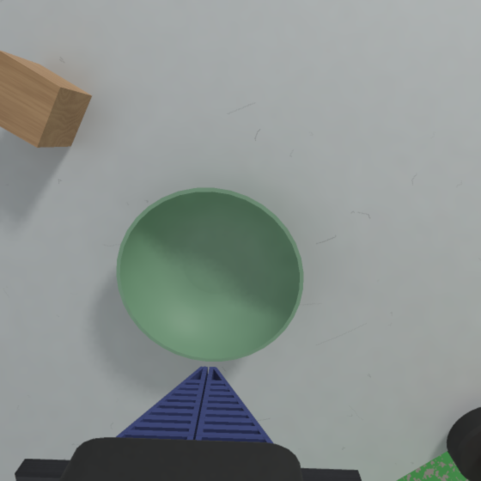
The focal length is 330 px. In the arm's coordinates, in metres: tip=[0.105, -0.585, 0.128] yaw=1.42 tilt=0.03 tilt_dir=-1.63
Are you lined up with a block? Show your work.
Block: pixel (39, 103)
Spot straight below the gripper: (230, 265)
Gap right in the picture ≈ -0.131 m
Gap up in the picture ≈ 0.128 m
Picture right, in the arm's axes = (cos(yaw), sin(yaw)) = (cos(1.42), sin(1.42)) = (0.150, 0.989)
Picture up, in the arm's axes = (-sin(yaw), cos(yaw)) = (-0.989, 0.150)
Move = gap right · picture right + gap up · picture up = -0.131 · (0.150, 0.989) + 0.128 · (-0.989, 0.150) = (-0.146, -0.110) m
New position = tip + move = (0.105, -0.585) + (-0.146, -0.110) = (-0.041, -0.695) m
Distance to move = √((-0.146)² + (-0.110)²) = 0.183 m
Lined up (within 0.02 m)? 0.183 ≥ 0.02, so no
